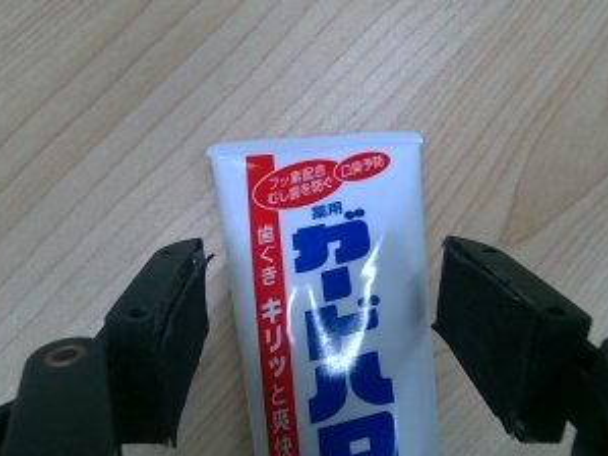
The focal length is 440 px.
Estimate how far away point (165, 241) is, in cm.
13.0
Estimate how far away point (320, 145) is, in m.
0.12
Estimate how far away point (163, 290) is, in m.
0.07
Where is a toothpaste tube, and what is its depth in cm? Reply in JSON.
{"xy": [320, 194], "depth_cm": 11.8}
